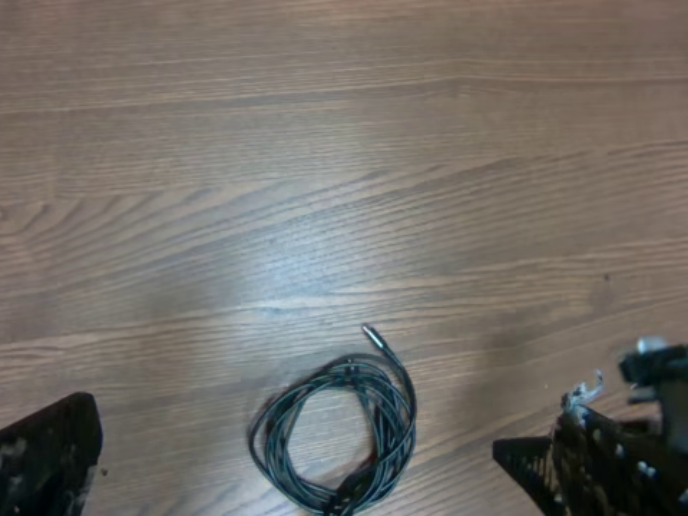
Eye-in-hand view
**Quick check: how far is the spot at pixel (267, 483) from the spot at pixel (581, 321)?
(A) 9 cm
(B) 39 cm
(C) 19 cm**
B

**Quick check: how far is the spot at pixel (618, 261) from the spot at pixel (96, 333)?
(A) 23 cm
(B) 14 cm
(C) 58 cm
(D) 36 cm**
C

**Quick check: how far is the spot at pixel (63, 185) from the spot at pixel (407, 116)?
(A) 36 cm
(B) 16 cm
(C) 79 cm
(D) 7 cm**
A

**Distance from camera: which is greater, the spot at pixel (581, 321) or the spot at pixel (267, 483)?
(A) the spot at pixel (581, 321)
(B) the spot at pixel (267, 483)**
A

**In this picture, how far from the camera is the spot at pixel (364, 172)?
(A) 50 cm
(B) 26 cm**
A

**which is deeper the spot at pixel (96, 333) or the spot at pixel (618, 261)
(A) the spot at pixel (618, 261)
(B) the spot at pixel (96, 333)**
A

